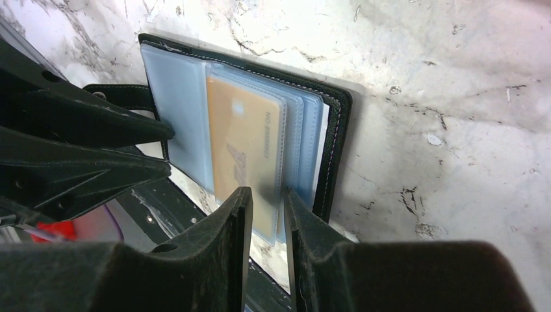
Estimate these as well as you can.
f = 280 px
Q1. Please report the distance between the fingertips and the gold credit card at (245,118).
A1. 4 centimeters

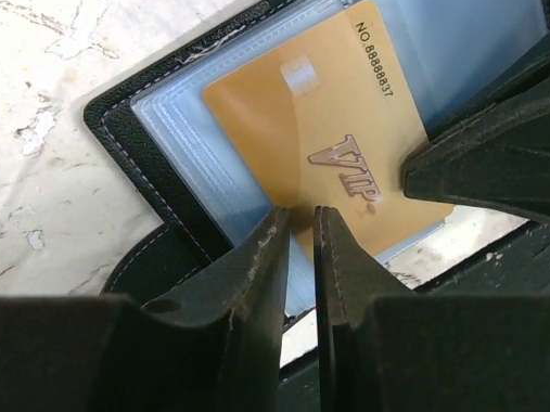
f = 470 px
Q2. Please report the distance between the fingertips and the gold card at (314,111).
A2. 3 centimeters

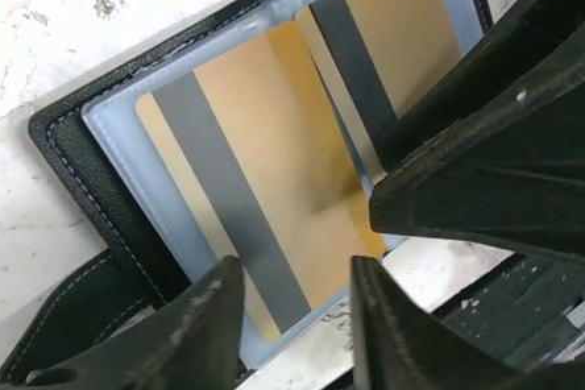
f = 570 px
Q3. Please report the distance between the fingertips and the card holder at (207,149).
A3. 4 centimeters

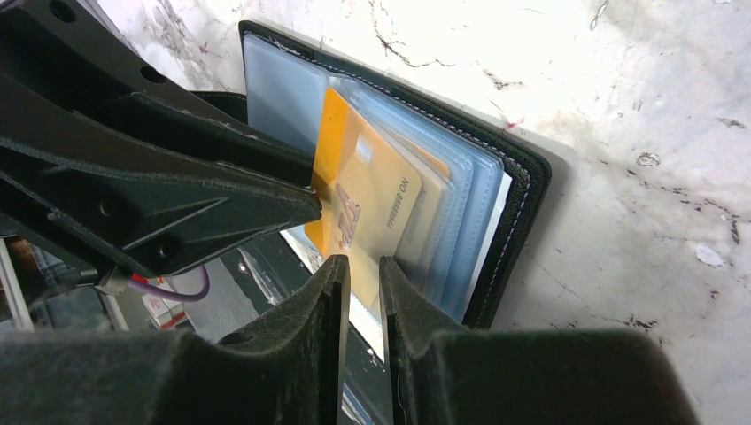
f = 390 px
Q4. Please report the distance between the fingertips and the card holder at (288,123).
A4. 7 centimeters

